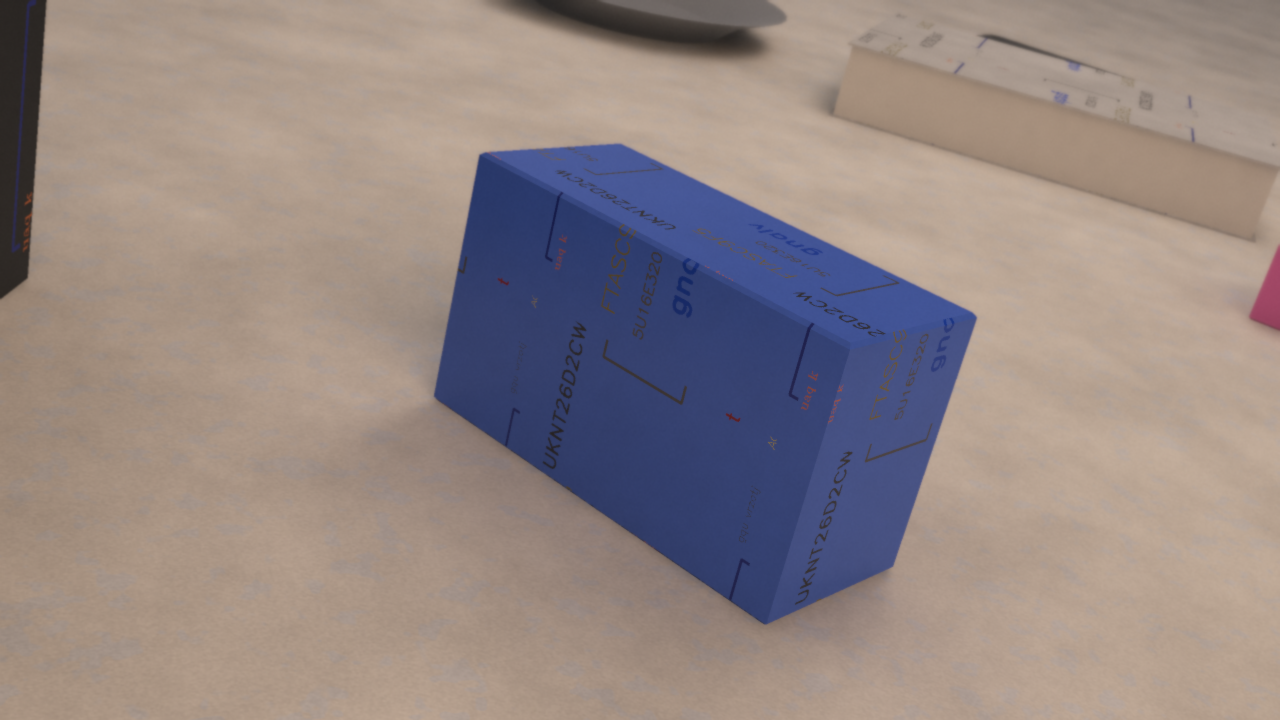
Length of the straight line joining the box seen at (x=698, y=369) and the book seen at (x=1062, y=123)?
A) 409 mm
B) 266 mm
C) 113 mm
D) 173 mm
A) 409 mm
What depth would a depth sensor at the camera report for the box seen at (x=698, y=369)?
A) 263 mm
B) 150 mm
A) 263 mm
Given 2000 mm, is the book seen at (x=1062, y=123) nearer the camera than that?
A) Yes
B) No
A) Yes
